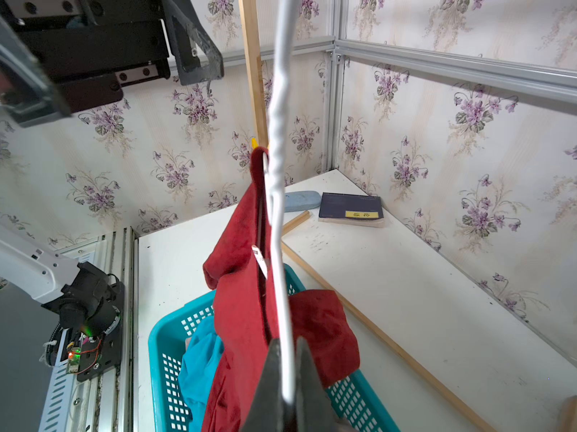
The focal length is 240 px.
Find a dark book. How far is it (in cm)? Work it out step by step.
Pixel: (343, 207)
Endpoints: (320, 205), (382, 212)
Apparent size = sqrt((382 - 320)^2 + (212 - 205)^2) = 62 px
True size: about 18.4 cm
Distance from the camera = focal length * true size / apparent size = 240 * 18.4 / 62 = 71.2 cm
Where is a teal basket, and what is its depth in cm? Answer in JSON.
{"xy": [357, 405], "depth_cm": 34.0}
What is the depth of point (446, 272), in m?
0.575
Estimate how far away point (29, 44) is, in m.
0.144
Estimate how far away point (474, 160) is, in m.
0.513
